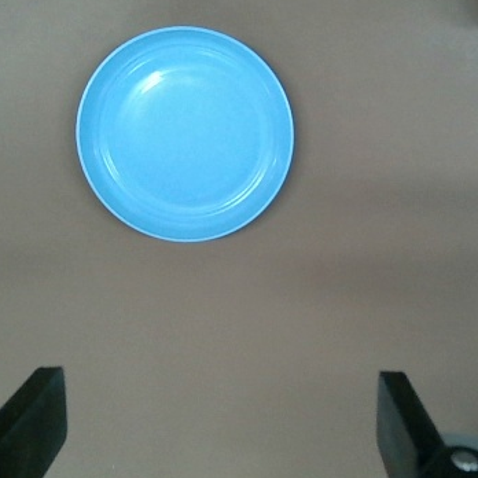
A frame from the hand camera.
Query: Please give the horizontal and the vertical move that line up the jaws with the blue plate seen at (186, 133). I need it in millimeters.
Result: 58 mm to the left and 73 mm up, then it's aligned.
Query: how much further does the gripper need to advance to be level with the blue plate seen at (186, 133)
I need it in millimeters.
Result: Around 353 mm to go.
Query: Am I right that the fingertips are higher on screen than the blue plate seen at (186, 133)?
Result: No.
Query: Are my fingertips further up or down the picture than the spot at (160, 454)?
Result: In the picture, the fingertips appear further up.
